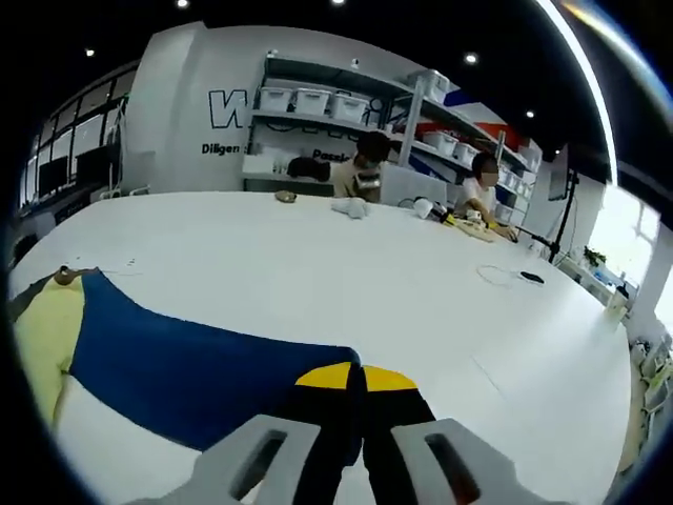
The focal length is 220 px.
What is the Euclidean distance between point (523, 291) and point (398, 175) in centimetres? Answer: 80.7 cm
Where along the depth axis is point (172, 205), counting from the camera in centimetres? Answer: 52.2 cm
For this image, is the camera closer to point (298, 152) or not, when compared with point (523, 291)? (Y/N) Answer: N
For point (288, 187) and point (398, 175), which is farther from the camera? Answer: point (288, 187)
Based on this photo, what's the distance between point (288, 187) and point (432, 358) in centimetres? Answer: 216.5 cm
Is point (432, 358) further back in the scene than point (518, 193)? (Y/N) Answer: N
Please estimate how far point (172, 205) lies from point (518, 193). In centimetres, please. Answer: 435.2 cm
